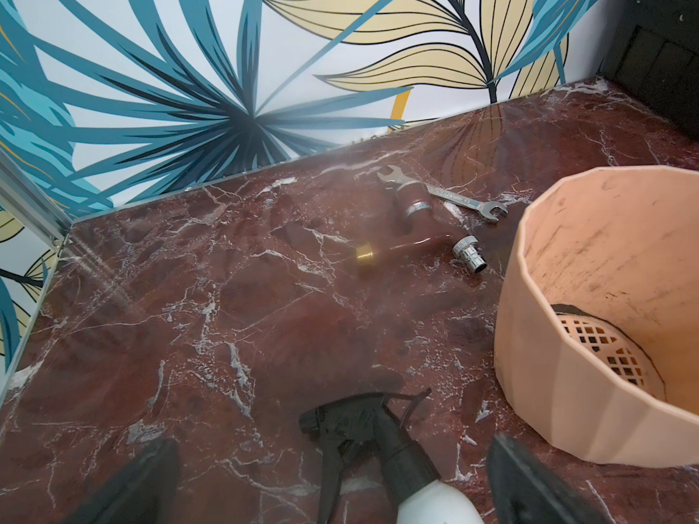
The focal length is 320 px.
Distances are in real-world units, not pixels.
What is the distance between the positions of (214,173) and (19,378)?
309 mm

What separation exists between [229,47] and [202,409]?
36.1cm

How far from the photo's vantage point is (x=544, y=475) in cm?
7.8

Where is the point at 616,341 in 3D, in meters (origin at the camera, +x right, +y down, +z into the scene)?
(0.184, 0.051, 0.235)

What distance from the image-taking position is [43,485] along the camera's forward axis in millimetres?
232

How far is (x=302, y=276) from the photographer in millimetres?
325

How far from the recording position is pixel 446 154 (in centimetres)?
41.9

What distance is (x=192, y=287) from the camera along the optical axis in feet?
1.09

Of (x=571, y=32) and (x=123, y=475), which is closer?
(x=123, y=475)

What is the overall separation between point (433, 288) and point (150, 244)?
330 millimetres

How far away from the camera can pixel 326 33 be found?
0.39 m

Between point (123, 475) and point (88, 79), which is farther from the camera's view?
point (88, 79)

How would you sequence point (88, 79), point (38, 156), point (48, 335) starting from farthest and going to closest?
1. point (38, 156)
2. point (88, 79)
3. point (48, 335)

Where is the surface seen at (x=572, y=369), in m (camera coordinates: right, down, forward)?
(0.094, 0.042, 0.142)

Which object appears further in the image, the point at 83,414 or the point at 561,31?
the point at 561,31

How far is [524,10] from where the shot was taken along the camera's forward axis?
433 millimetres

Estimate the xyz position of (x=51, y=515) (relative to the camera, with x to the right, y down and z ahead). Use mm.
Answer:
(-217, 172, 220)

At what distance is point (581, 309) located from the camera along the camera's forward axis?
0.27 metres

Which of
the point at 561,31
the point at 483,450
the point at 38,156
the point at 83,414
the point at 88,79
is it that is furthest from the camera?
the point at 561,31

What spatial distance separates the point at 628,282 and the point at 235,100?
43.1 centimetres

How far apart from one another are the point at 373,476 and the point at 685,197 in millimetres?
240

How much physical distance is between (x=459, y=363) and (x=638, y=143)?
1.119ft

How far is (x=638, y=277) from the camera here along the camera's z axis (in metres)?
0.23
